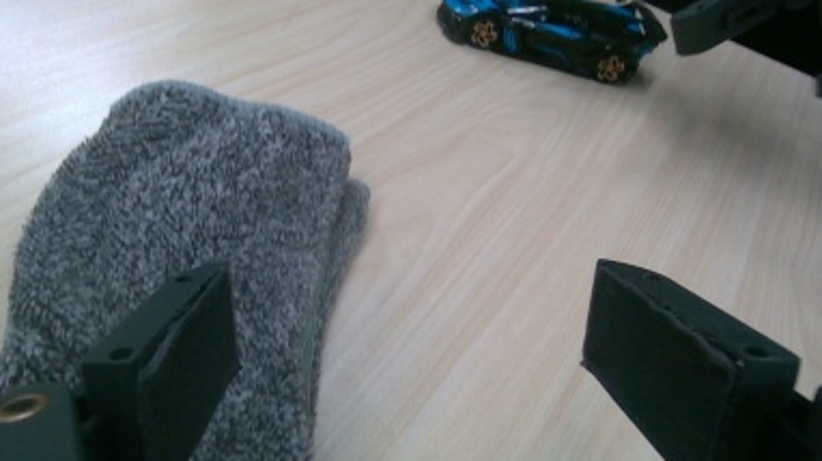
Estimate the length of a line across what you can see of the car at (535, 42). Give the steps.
Physical size ≈ 13.3 cm
Endpoints: (455, 42), (661, 42)
Apparent size = 661 - 455 = 206 px
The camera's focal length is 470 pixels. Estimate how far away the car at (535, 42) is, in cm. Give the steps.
Depth = focal length × physical size / apparent size = 470 × 13.3 / 206 = 30.3 cm
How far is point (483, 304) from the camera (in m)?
0.189
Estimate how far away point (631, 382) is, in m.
0.082
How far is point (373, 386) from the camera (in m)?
0.160
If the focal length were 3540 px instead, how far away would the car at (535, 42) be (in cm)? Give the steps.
Depth = focal length × physical size / apparent size = 3540 × 13.3 / 206 = 228.6 cm
